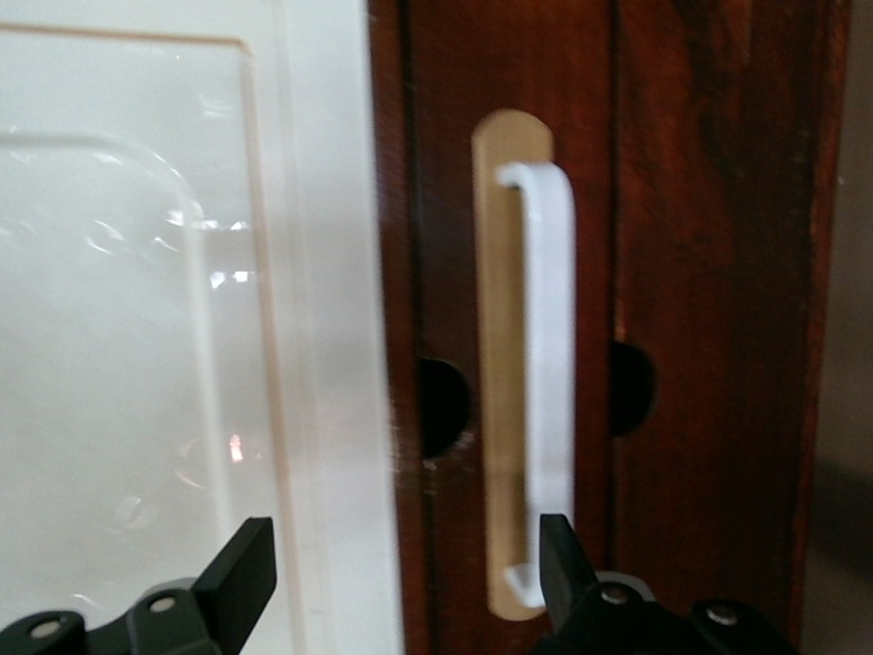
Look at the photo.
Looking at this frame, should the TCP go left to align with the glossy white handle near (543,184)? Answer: no
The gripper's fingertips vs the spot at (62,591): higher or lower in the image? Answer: higher
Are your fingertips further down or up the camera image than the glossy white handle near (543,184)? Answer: down
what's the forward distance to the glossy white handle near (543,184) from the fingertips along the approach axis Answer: 2.2 centimeters
